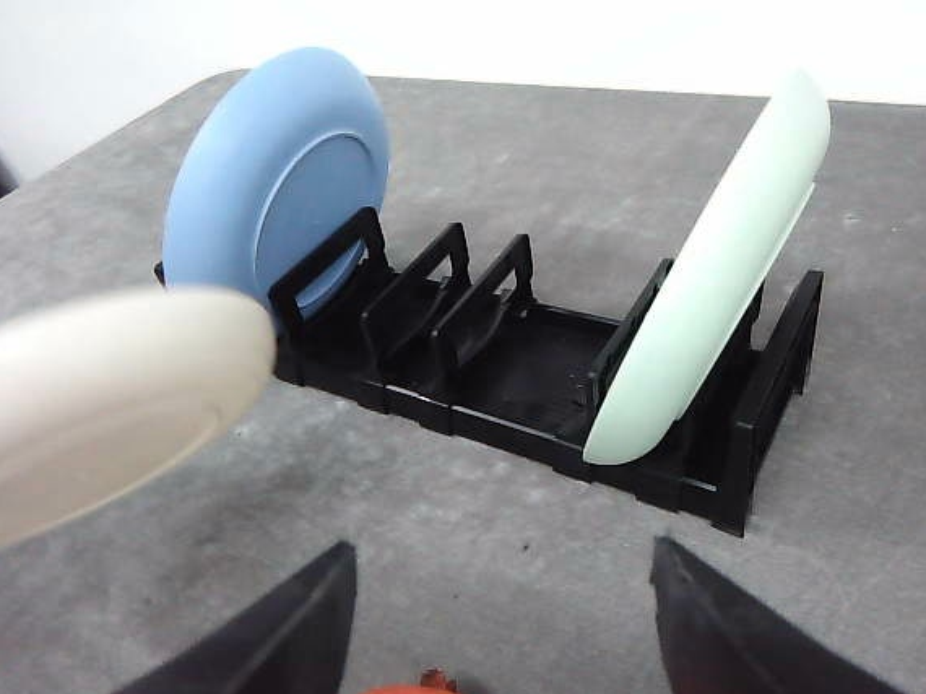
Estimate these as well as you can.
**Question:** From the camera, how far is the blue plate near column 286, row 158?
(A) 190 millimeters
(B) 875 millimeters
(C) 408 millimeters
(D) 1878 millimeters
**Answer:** C

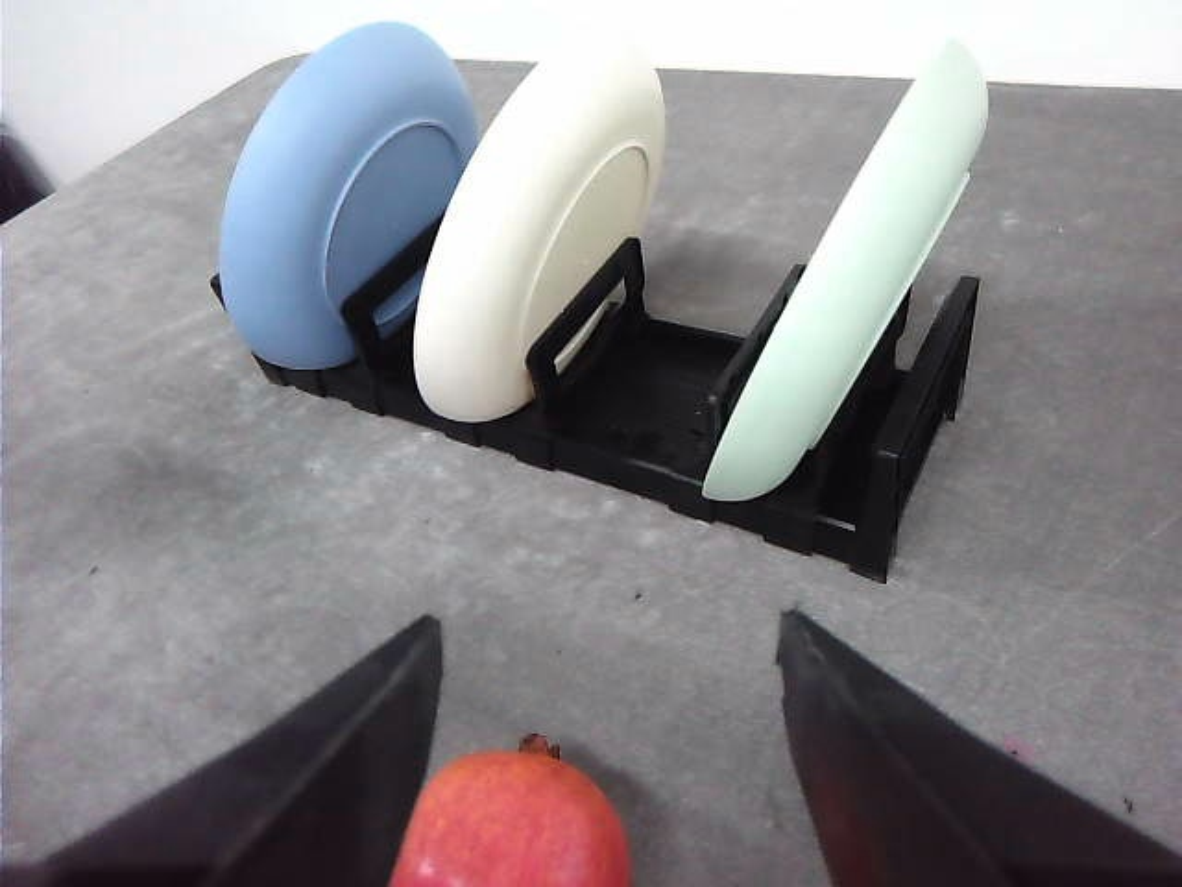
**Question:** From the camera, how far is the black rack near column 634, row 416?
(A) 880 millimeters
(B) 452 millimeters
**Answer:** B

